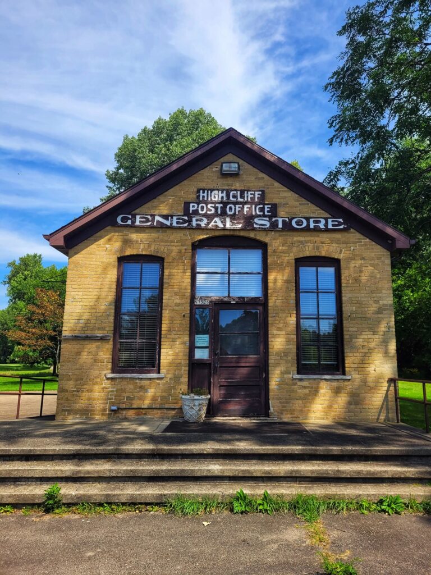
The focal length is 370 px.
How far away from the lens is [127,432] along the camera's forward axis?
20.4ft

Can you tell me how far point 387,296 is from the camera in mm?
7961

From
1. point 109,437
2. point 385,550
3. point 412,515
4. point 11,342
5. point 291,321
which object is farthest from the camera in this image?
point 11,342

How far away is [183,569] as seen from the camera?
3.28m

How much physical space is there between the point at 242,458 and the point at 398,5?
1588 centimetres

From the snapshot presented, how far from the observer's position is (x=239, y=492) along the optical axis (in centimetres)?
451

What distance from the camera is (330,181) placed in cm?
1630

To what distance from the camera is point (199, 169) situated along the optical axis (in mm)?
8586

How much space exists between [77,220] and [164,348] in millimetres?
3328

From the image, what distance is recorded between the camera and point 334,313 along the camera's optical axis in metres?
8.14

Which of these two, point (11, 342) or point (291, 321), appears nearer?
point (291, 321)

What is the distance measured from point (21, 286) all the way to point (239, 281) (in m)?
50.9

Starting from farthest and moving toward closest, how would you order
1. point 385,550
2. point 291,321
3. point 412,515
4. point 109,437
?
point 291,321
point 109,437
point 412,515
point 385,550

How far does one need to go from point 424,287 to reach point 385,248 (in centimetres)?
1893

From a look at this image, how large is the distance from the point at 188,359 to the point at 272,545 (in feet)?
14.6

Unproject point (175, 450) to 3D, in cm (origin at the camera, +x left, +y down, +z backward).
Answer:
(56, 229, -518)

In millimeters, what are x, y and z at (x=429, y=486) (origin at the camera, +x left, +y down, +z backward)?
(-2816, 2624, -4852)

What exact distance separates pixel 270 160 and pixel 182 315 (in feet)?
13.2

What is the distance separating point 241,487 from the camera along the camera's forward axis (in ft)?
15.4

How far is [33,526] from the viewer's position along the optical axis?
13.4 feet

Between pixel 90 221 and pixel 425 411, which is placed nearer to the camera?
pixel 425 411

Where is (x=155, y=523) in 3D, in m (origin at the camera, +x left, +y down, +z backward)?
(0.67, 2.64, -4.12)

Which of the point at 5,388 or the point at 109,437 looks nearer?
the point at 109,437
